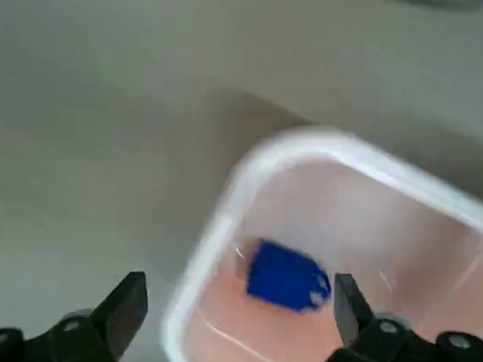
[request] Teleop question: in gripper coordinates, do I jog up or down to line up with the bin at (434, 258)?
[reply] Down.
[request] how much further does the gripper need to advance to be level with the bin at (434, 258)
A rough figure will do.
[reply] 22 centimetres.
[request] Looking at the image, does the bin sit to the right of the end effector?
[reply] Yep.
